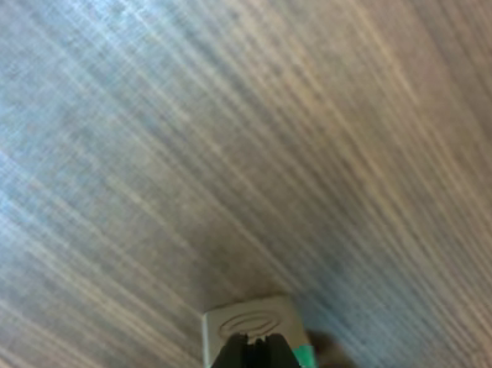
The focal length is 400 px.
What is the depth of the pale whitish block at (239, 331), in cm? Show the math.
Actual span ≈ 3.2 cm
Opposite edges: (203, 341), (300, 317)
Span in pixels = √((300 - 203)² + (341 - 317)²) = 100 px
Distance from the camera = focal length × actual span / span in pixels = 400 × 3.2 / 100 = 12.8 cm
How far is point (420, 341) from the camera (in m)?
0.154
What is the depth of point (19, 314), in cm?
12.8
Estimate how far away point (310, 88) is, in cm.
12.1
